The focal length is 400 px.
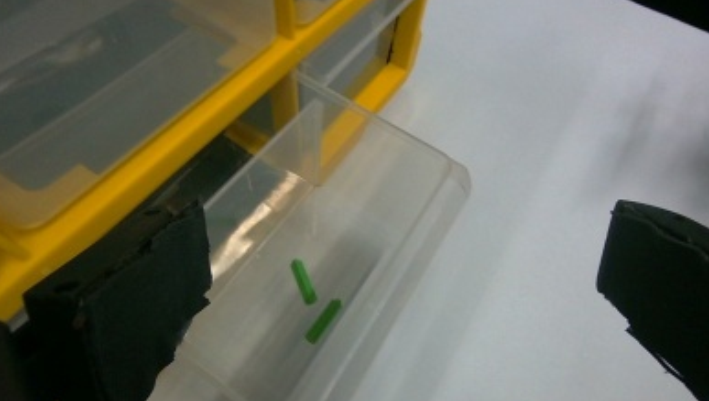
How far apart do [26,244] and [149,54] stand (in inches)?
2.50

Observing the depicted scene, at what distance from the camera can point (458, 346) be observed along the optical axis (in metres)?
0.226

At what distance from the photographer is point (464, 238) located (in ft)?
0.857

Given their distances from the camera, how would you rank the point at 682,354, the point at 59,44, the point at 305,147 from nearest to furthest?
the point at 682,354
the point at 59,44
the point at 305,147

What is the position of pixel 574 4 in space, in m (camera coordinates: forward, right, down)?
(0.411, 0.234, -0.209)

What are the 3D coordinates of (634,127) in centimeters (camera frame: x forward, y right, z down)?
(32.8, 23.8, -6.2)

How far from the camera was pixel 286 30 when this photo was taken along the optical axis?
164 millimetres

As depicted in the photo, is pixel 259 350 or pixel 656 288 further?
pixel 259 350

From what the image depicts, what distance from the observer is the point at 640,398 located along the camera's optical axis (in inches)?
8.65

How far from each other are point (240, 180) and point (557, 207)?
0.747 ft

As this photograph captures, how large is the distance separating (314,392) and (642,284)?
8.9cm

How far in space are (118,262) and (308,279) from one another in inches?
6.85

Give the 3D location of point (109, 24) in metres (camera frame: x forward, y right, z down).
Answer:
(0.102, -0.062, -0.045)

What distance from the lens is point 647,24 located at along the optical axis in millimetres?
404

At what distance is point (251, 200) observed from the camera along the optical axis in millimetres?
182

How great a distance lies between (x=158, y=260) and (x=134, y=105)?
73mm

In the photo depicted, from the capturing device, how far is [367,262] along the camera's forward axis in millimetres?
247

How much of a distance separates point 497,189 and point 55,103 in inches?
10.06

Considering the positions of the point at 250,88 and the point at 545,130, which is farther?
the point at 545,130

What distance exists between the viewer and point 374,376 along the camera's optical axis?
214 mm

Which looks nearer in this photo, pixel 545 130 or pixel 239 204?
pixel 239 204

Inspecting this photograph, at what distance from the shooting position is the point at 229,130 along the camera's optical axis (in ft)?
0.839

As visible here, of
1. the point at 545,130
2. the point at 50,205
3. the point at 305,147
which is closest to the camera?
the point at 50,205
